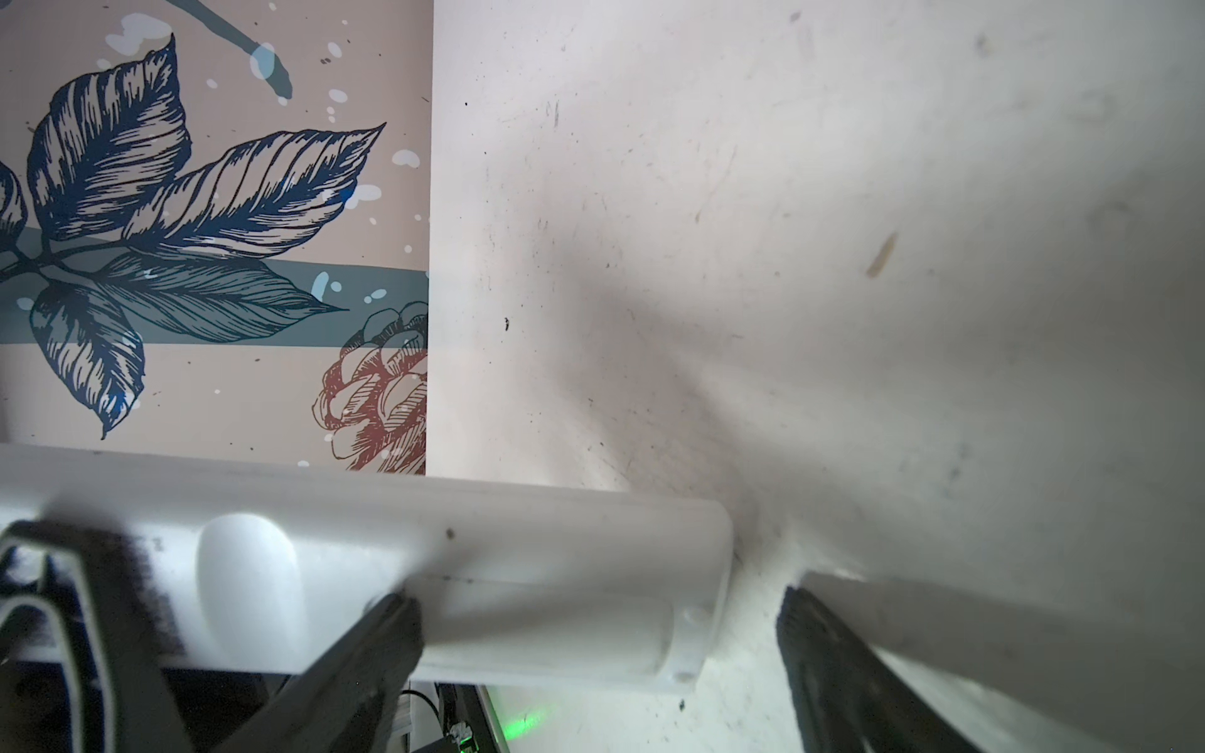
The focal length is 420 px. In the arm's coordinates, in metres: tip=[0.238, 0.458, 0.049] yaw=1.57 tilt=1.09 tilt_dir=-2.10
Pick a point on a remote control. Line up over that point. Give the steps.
Remote control: at (535, 587)
Where the gripper would land: (596, 611)
Error right in the picture ≈ -0.008 m
Error up in the picture ≈ 0.004 m
Picture right, in the arm's axes = (cos(yaw), sin(yaw)) = (cos(1.57), sin(1.57)) = (0.001, 1.000)
Picture up, in the arm's axes = (-sin(yaw), cos(yaw)) = (-1.000, 0.001)
Move = error right * picture right + error up * picture up = -0.008 * (0.001, 1.000) + 0.004 * (-1.000, 0.001) = (-0.004, -0.008) m
Goal = tip + move = (0.238, 0.458) + (-0.004, -0.008) = (0.234, 0.450) m
Length of the move = sqrt((-0.004)^2 + (-0.008)^2) = 0.009 m
Lined up before moving (within 0.02 m)? 0.009 < 0.02, so yes
